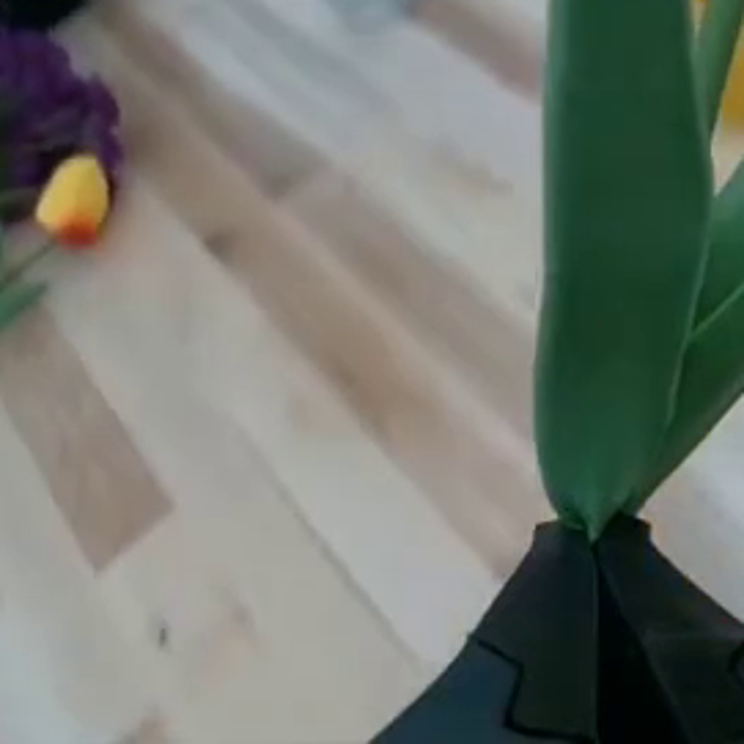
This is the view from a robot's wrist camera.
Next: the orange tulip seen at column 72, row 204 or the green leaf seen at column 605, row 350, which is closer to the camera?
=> the green leaf
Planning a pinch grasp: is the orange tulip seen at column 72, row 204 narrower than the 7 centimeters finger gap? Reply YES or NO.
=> YES
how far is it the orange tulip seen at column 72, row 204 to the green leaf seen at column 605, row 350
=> 19.1 inches
